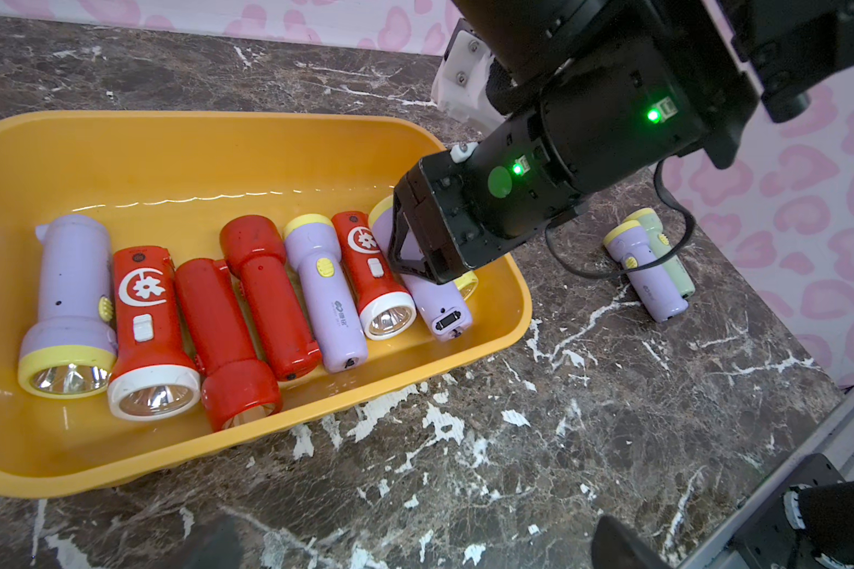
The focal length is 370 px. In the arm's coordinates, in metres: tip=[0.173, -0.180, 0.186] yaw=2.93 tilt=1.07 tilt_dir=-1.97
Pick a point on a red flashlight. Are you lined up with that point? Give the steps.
Red flashlight: pixel (252, 244)
Spot straight below the gripper: (329, 560)
Gap right in the picture ≈ -0.085 m
Gap up in the picture ≈ 0.189 m
Picture right, in the arm's axes = (cos(yaw), sin(yaw)) = (cos(2.93), sin(2.93)) = (-0.978, 0.210)
Picture up, in the arm's axes = (-sin(yaw), cos(yaw)) = (-0.210, -0.978)
Move = gap right · picture right + gap up · picture up = -0.085 · (-0.978, 0.210) + 0.189 · (-0.210, -0.978) = (0.043, -0.203) m
Goal = tip + move = (0.173, -0.180) + (0.043, -0.203) = (0.216, -0.383) m
Length of the move = √(0.043² + (-0.203)²) = 0.208 m
Lined up (within 0.02 m)? 0.208 ≥ 0.02, so no
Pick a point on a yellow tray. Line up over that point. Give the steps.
Yellow tray: pixel (165, 173)
Spot straight below the gripper: (329, 560)
Gap right in the picture ≈ -0.167 m
Gap up in the picture ≈ 0.256 m
Picture right, in the arm's axes = (cos(yaw), sin(yaw)) = (cos(2.93), sin(2.93)) = (-0.978, 0.210)
Picture up, in the arm's axes = (-sin(yaw), cos(yaw)) = (-0.210, -0.978)
Move = gap right · picture right + gap up · picture up = -0.167 · (-0.978, 0.210) + 0.256 · (-0.210, -0.978) = (0.110, -0.285) m
Goal = tip + move = (0.173, -0.180) + (0.110, -0.285) = (0.283, -0.465) m
Length of the move = √(0.110² + (-0.285)²) = 0.305 m
Lined up before moving (within 0.02 m)? 0.305 ≥ 0.02, so no
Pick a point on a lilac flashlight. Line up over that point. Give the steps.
Lilac flashlight: pixel (66, 360)
Spot straight below the gripper: (329, 560)
Gap right in the picture ≈ -0.161 m
Gap up in the picture ≈ 0.089 m
Picture right, in the arm's axes = (cos(yaw), sin(yaw)) = (cos(2.93), sin(2.93)) = (-0.978, 0.210)
Picture up, in the arm's axes = (-sin(yaw), cos(yaw)) = (-0.210, -0.978)
Move = gap right · picture right + gap up · picture up = -0.161 · (-0.978, 0.210) + 0.089 · (-0.210, -0.978) = (0.139, -0.121) m
Goal = tip + move = (0.173, -0.180) + (0.139, -0.121) = (0.312, -0.301) m
Length of the move = √(0.139² + (-0.121)²) = 0.184 m
Lined up before moving (within 0.02 m)? 0.184 ≥ 0.02, so no
